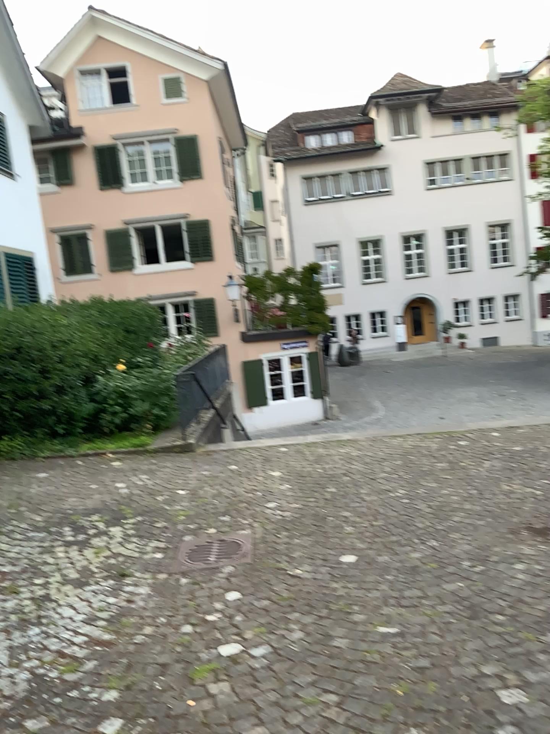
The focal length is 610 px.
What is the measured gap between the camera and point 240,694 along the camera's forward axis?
8.81 feet

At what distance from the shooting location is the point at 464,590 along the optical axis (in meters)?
3.47

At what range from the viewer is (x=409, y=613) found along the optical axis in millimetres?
3252

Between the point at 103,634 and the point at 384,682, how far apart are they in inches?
63.0

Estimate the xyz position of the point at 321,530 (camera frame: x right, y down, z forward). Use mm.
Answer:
(344, 1272, 4680)

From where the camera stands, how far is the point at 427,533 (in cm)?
441

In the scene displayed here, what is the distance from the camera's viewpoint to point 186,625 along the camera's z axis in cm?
339

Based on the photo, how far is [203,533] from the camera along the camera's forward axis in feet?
16.2

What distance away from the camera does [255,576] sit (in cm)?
398

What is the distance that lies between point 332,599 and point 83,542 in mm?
2361

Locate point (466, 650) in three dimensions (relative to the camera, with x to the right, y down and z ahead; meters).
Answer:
(0.89, 1.33, 2.84)

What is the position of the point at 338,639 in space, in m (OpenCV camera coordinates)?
(0.31, 1.38, 3.06)

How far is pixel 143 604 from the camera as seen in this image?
3.70m

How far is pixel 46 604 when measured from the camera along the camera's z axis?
150 inches
